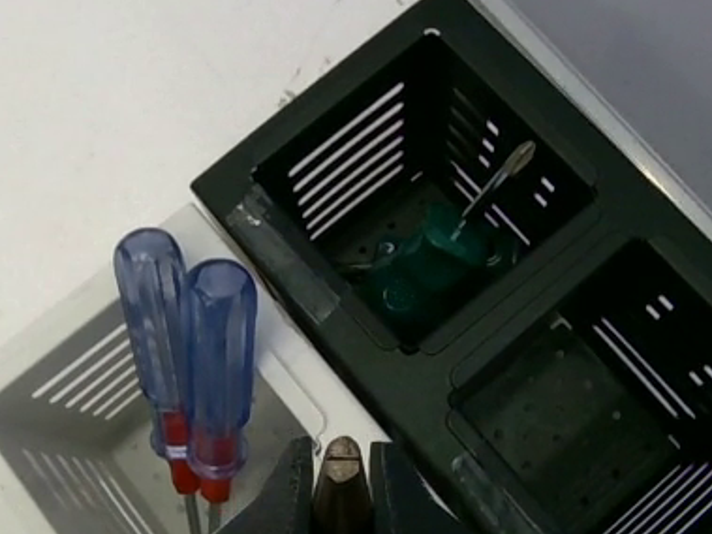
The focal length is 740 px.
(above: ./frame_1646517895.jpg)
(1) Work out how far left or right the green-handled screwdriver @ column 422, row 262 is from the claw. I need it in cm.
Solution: Right 2.8 cm.
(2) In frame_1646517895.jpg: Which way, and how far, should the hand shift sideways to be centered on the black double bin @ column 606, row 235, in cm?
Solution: Right 7.8 cm.
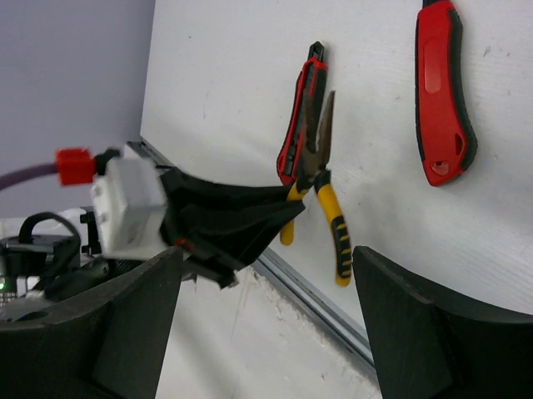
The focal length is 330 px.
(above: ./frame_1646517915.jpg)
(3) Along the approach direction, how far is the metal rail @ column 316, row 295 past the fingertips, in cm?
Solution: Approximately 8.8 cm.
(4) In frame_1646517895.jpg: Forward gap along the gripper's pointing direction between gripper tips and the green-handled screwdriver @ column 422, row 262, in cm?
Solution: Approximately 10.7 cm.
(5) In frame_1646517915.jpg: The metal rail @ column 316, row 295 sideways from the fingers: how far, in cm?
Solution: Right 5.6 cm.
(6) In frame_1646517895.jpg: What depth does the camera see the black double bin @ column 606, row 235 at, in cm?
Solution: Approximately 21.6 cm.
